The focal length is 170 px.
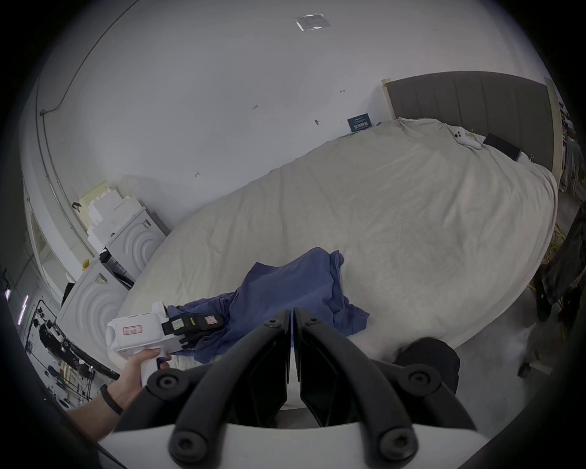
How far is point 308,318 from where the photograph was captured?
8.8 centimetres

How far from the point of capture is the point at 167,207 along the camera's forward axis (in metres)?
1.322

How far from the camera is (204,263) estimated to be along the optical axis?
0.541m

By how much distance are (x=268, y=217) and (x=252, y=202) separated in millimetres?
241

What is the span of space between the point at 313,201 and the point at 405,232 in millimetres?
297

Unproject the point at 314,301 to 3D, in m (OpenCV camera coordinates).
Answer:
(0.030, 0.094, 0.233)

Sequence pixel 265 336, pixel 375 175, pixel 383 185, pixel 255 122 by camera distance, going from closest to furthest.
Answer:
pixel 265 336
pixel 383 185
pixel 375 175
pixel 255 122

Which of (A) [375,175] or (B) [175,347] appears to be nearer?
(B) [175,347]

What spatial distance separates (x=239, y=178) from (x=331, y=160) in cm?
78.2

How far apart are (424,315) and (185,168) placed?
1.566 m

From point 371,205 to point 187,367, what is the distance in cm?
57.2

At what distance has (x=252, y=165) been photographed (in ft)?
3.969

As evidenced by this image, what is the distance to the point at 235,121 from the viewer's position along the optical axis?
1.012m

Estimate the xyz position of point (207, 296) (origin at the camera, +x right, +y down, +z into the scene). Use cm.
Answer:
(-22.7, 16.2, 40.4)

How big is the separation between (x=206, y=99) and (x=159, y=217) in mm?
1164

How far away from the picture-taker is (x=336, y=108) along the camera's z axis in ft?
3.290

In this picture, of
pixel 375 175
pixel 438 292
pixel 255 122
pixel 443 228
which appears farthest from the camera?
pixel 255 122

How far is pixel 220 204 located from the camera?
3.379ft

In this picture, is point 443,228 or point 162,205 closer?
point 443,228

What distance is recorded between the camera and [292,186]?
693 millimetres

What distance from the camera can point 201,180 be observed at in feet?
4.026

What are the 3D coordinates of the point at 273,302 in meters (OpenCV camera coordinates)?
(-0.034, 0.113, 0.276)

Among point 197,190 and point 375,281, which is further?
point 197,190
